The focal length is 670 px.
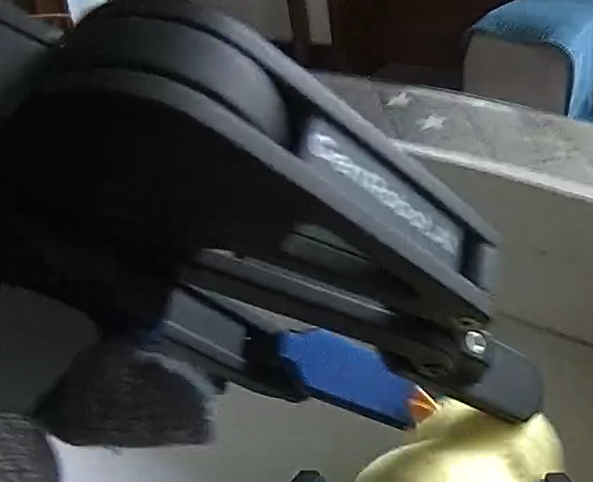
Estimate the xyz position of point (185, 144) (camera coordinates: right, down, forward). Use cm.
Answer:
(-1.5, -1.3, 8.9)

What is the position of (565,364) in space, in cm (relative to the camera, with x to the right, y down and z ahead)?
(10.2, 4.7, 23.7)

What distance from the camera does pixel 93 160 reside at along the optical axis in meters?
0.095

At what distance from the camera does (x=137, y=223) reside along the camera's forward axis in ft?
0.354

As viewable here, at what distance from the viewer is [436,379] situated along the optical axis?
0.144 metres

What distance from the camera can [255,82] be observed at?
0.092 meters

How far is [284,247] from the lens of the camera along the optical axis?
0.110 metres

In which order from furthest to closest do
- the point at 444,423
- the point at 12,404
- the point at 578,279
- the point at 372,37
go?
1. the point at 372,37
2. the point at 578,279
3. the point at 444,423
4. the point at 12,404

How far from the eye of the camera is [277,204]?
97mm

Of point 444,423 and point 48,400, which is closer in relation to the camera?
point 48,400

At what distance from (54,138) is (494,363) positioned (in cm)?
10.8

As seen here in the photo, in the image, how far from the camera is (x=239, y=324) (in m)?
0.182

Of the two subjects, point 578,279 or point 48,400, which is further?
point 578,279

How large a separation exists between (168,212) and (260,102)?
23mm

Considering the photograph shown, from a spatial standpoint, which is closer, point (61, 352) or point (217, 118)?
point (217, 118)

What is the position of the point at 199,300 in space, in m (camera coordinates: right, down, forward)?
(-0.026, 0.015, 0.175)

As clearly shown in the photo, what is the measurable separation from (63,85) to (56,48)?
0.010 m

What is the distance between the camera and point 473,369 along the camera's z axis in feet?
0.468

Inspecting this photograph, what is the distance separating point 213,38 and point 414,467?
0.108m

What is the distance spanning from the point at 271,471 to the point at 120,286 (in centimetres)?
12.9

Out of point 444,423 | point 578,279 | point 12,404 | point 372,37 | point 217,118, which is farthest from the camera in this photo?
point 372,37

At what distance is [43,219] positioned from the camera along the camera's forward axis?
0.109 m

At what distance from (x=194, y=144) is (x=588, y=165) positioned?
34.8 centimetres
